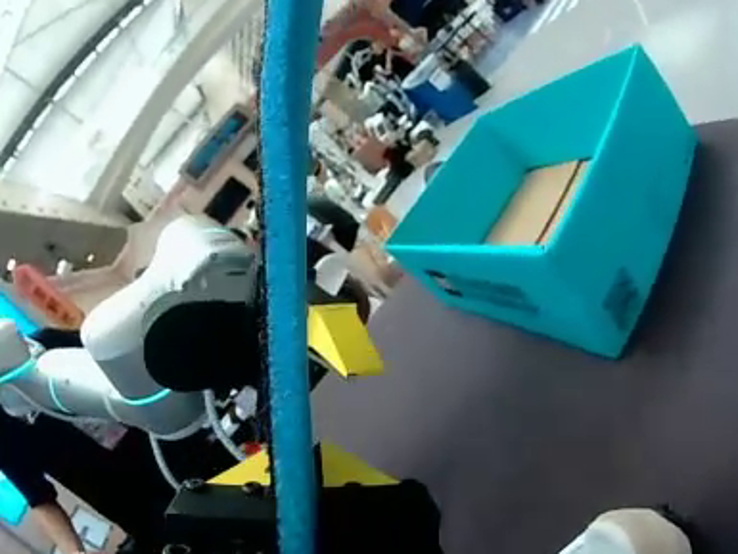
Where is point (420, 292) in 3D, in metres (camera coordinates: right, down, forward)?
(0.098, 0.028, 0.755)

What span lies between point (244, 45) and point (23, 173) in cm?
474.7

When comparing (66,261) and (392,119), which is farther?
(66,261)

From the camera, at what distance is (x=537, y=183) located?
2.061 ft

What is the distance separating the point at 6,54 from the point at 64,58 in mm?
1397

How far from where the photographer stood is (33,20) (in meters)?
3.536

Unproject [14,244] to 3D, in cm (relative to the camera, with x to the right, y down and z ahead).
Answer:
(-565.5, -62.0, 464.9)

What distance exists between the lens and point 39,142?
5.226 m

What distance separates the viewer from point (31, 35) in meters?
3.704

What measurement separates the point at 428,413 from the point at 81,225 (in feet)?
24.330

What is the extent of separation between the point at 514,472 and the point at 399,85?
5055 mm

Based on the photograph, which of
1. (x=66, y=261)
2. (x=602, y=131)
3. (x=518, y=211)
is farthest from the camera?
(x=66, y=261)

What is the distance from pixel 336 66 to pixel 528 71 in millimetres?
3280

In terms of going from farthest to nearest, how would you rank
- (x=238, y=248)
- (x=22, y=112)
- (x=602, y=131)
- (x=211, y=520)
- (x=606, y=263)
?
(x=22, y=112)
(x=602, y=131)
(x=238, y=248)
(x=606, y=263)
(x=211, y=520)

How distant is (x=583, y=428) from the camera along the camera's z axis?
298 mm

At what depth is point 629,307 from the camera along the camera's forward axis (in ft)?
1.012

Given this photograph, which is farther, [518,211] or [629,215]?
[518,211]

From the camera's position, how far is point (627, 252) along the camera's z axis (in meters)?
0.302

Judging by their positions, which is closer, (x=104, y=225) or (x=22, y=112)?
(x=22, y=112)

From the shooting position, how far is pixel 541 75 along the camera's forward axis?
10.699 feet

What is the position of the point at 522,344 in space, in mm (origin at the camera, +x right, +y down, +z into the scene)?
(179, 75, 439)

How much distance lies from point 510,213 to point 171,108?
739.7 centimetres

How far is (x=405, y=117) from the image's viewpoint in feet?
15.935
